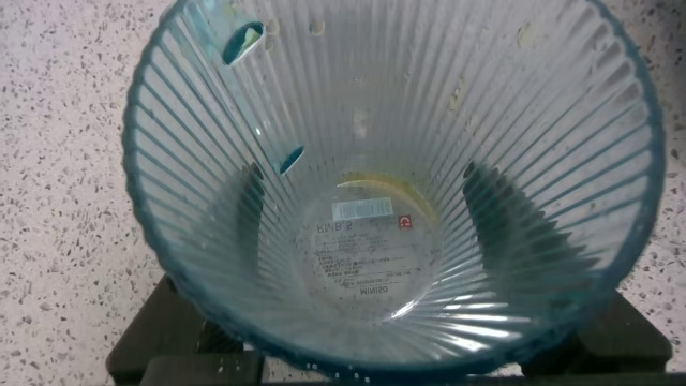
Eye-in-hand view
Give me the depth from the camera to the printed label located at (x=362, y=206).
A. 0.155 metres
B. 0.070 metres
A

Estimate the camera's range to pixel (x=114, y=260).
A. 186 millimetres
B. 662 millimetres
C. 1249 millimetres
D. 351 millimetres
A

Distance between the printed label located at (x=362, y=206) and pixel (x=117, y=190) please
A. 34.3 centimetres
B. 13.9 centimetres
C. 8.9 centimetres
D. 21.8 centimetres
B

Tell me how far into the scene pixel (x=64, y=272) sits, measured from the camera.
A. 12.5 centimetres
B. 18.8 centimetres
B

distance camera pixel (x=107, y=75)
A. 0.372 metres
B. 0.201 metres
B

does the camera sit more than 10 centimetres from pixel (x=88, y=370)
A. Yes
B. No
A

